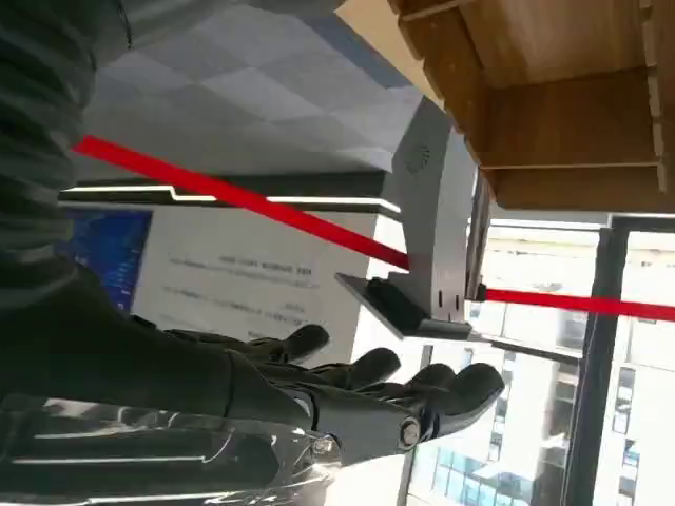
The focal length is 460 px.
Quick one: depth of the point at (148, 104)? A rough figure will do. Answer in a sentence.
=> The point at (148, 104) sits about 289 centimetres away.
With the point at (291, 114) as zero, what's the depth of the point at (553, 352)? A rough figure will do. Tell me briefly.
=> About 63 centimetres.
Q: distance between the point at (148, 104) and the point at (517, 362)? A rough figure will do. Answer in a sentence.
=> It's about 310 centimetres.
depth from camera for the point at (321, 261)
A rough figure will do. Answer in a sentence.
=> The point at (321, 261) sits about 347 centimetres away.
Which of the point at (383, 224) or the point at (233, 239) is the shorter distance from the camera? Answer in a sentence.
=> The closer one is the point at (383, 224).
